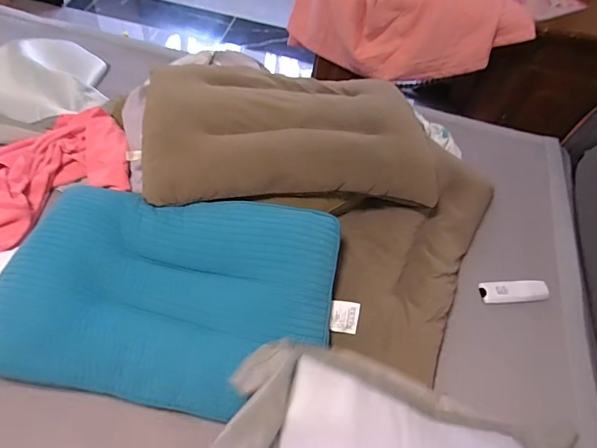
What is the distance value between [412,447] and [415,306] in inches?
10.20

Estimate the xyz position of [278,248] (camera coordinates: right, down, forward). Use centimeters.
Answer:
(-4.0, 4.8, 84.4)

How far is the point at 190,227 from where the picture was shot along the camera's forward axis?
831 mm

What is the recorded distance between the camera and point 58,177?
103.1 centimetres

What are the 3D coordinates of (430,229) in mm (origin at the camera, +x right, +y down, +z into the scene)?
(311, 13, 1048)

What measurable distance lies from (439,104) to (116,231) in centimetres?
182.6

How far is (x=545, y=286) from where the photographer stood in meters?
1.070

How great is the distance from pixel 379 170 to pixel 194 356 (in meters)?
0.525

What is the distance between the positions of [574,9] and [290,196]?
126.6 centimetres

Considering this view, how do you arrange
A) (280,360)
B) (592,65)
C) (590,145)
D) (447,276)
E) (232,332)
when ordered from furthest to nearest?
(592,65)
(590,145)
(447,276)
(232,332)
(280,360)

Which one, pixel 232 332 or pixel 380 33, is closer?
pixel 232 332

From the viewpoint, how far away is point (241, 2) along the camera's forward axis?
241.9 centimetres

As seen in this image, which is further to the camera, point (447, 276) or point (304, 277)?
point (447, 276)

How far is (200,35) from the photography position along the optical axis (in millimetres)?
2466

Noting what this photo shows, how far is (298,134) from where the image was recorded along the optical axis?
0.857 meters

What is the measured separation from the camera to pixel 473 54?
4.863ft

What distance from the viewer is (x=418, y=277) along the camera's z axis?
943 mm

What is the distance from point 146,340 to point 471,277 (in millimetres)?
755

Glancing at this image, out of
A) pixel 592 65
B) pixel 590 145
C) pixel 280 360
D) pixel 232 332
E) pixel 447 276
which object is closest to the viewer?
pixel 280 360

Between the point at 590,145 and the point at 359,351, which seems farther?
the point at 590,145

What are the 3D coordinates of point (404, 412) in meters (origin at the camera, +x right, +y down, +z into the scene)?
(0.187, 0.336, 0.780)

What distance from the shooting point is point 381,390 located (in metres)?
0.792

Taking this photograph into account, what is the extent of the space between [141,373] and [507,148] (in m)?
1.195
